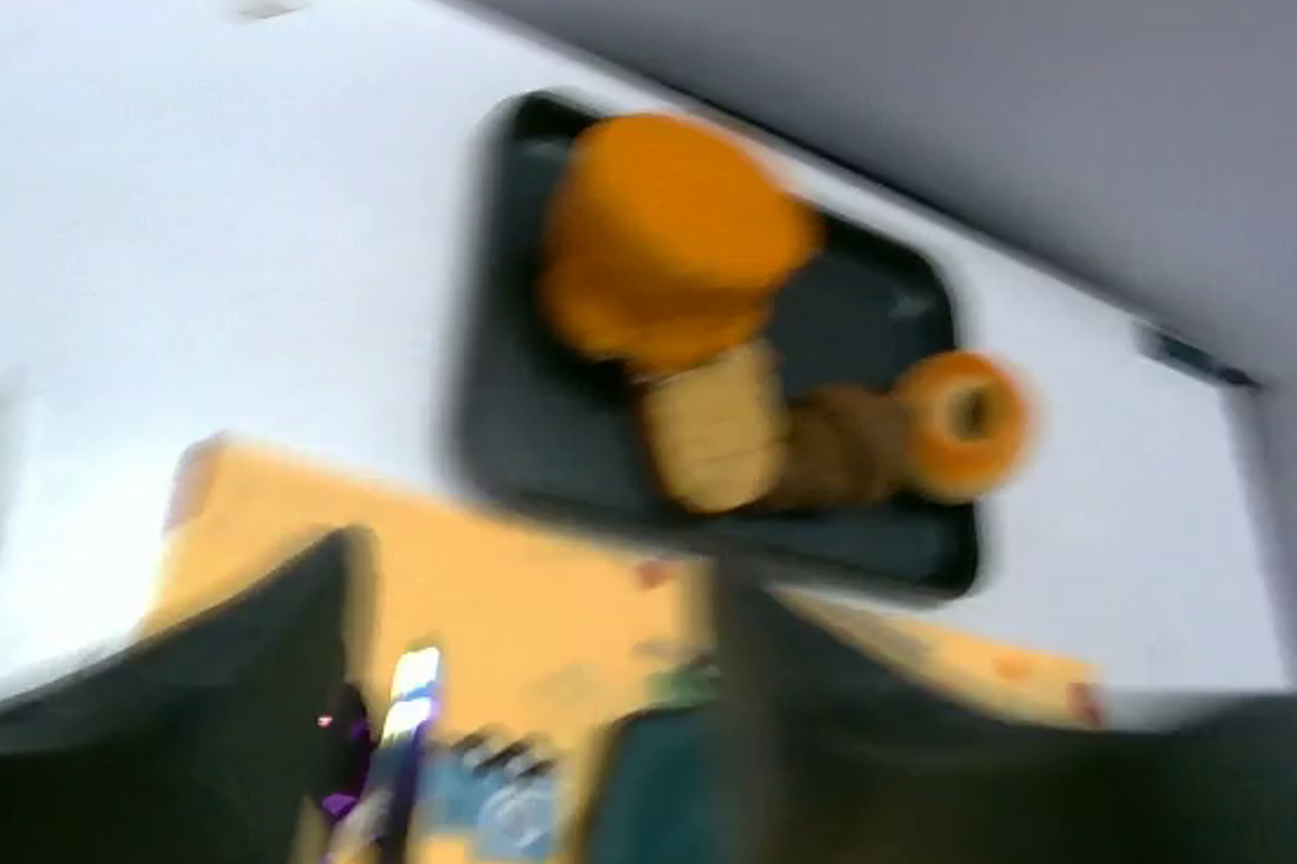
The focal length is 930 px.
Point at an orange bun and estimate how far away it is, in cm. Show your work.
Position in the image: (970, 415)
Edge pixels: (953, 351), (979, 495)
Apparent size = sqrt((979 - 953)^2 + (495 - 351)^2) = 146 px
Real size ≈ 9.1 cm
Distance = focal length * real size / apparent size = 930 * 9.1 / 146 = 58.0 cm
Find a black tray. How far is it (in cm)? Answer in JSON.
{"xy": [547, 427], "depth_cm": 46.0}
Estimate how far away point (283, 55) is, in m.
0.464
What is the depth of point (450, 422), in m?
0.439
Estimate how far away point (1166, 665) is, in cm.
61.2
